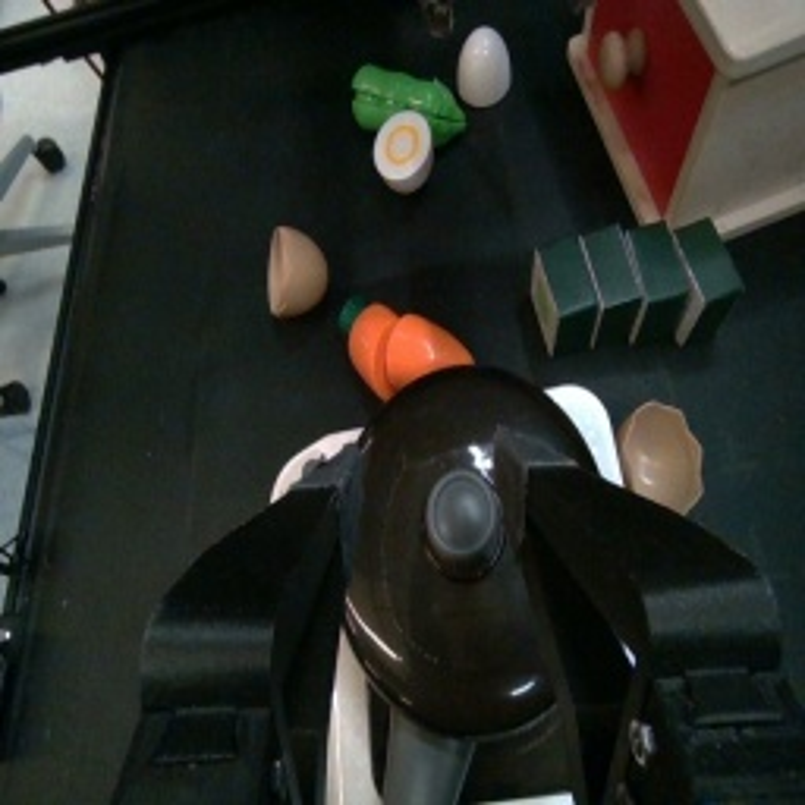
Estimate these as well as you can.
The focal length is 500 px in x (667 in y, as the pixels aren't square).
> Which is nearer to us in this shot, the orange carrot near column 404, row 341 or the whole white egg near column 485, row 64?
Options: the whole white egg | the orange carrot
the orange carrot
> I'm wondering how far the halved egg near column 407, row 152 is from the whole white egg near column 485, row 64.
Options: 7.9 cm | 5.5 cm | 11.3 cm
7.9 cm
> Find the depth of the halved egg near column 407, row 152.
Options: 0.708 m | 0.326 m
0.326 m
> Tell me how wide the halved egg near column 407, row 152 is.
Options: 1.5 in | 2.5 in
1.5 in
